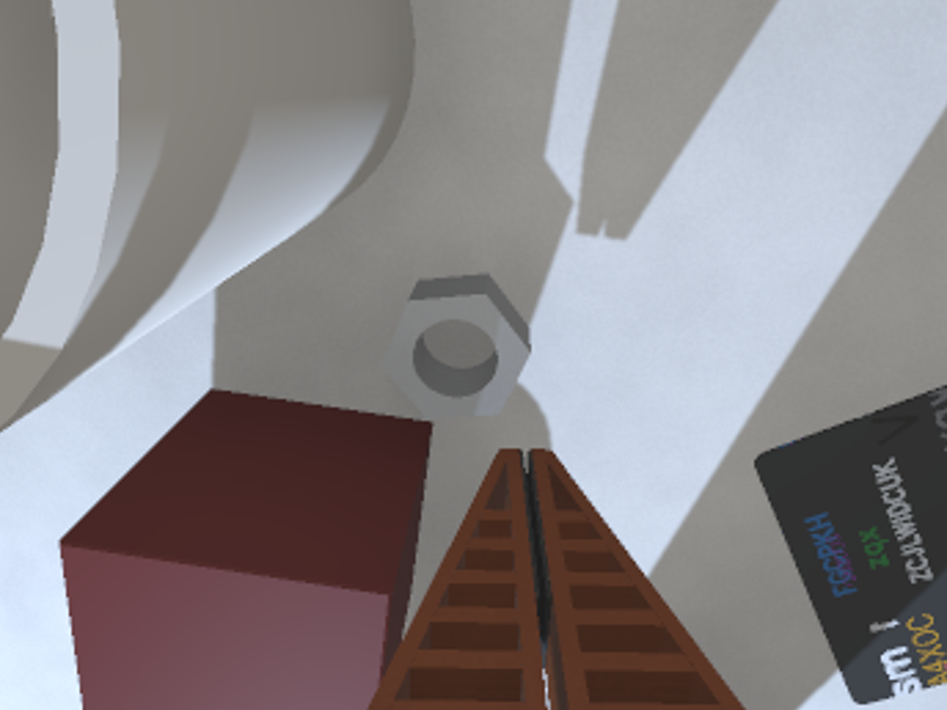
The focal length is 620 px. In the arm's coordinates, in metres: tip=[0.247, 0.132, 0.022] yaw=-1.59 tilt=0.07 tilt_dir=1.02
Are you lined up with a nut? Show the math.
Nut: at (447, 381)
Going straight down, the gripper lands at: (522, 414)
Gap right in the picture ≈ -0.016 m
Gap up in the picture ≈ 0.012 m
Picture right, in the arm's axes = (cos(yaw), sin(yaw)) = (cos(-1.59), sin(-1.59)) = (-0.019, -1.000)
Picture up, in the arm's axes = (-sin(yaw), cos(yaw)) = (1.000, -0.019)
Move = gap right × picture right + gap up × picture up = -0.016 × (-0.019, -1.000) + 0.012 × (1.000, -0.019) = (0.012, 0.016) m
Target = tip + move = (0.247, 0.132) + (0.012, 0.016) = (0.259, 0.148) m
Distance to move = √(0.012² + 0.016²) = 0.02000 m
Lined up (within 0.02 m)? 0.02000 ≥ 0.02, so no
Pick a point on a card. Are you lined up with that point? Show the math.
Card: at (923, 538)
Going straight down, the gripper lands at: (522, 414)
Gap right in the picture ≈ 0.096 m
Gap up in the picture ≈ -0.027 m
Picture right, in the arm's axes = (cos(yaw), sin(yaw)) = (cos(-1.59), sin(-1.59)) = (-0.019, -1.000)
Picture up, in the arm's axes = (-sin(yaw), cos(yaw)) = (1.000, -0.019)
Move = gap right × picture right + gap up × picture up = 0.096 × (-0.019, -1.000) + (-0.027) × (1.000, -0.019) = (-0.029, -0.095) m
Target = tip + move = (0.247, 0.132) + (-0.029, -0.095) = (0.218, 0.037) m
Distance to move = √((-0.029)² + (-0.095)²) = 0.099 m
Lined up (within 0.02 m)? 0.099 ≥ 0.02, so no
